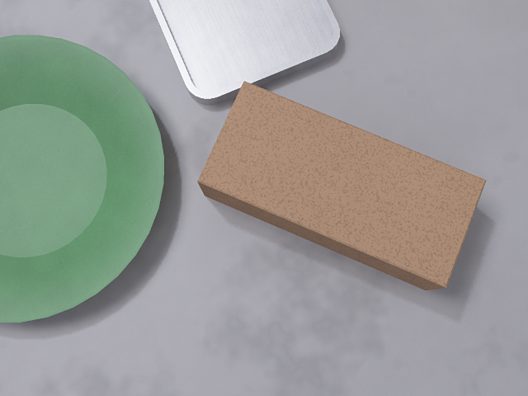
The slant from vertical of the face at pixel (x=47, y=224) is 90°.
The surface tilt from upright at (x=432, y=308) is 90°.
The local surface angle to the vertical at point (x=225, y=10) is 90°.
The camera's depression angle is 79°.
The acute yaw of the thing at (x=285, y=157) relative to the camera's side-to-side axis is 23°.
